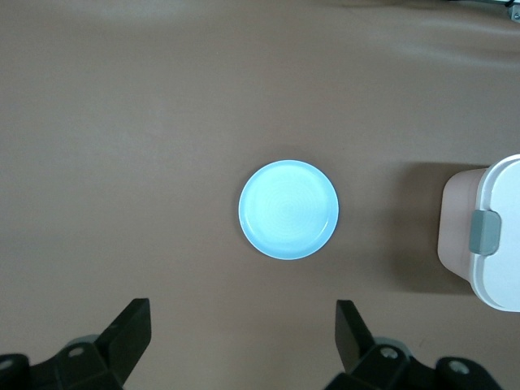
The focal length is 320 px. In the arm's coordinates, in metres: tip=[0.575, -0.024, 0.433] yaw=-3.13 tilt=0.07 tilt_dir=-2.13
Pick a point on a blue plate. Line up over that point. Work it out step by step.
Blue plate: at (288, 205)
Where the gripper would land: (249, 224)
Gap right in the picture ~ 0.074 m
Gap up in the picture ~ 0.035 m
Picture right, in the arm's axes = (cos(yaw), sin(yaw)) = (cos(-3.13), sin(-3.13)) = (-1.000, -0.012)
Picture up, in the arm's axes = (-sin(yaw), cos(yaw)) = (0.012, -1.000)
Move = gap right * picture right + gap up * picture up = 0.074 * (-1.000, -0.012) + 0.035 * (0.012, -1.000) = (-0.074, -0.036) m
Target = tip + move = (0.575, -0.024) + (-0.074, -0.036) = (0.501, -0.060) m
Length of the move = sqrt((-0.074)**2 + (-0.036)**2) = 0.082 m
Lined up before moving (within 0.02 m)? 0.082 >= 0.02, so no
